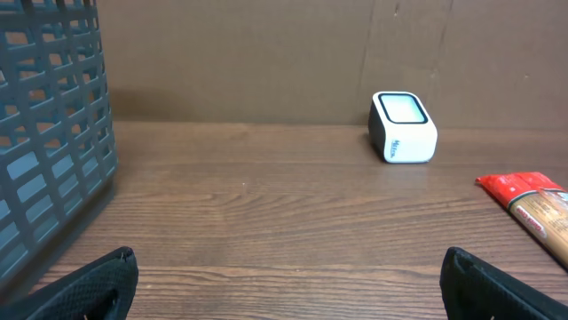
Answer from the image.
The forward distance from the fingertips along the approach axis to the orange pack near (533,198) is 23 centimetres.
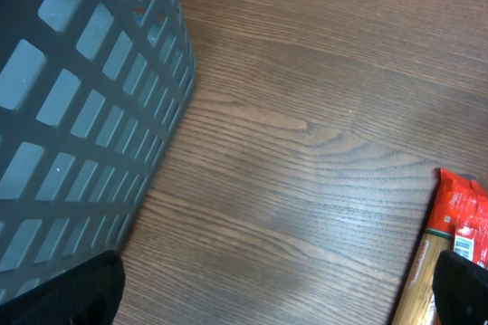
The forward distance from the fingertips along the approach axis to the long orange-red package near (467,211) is 16 centimetres.
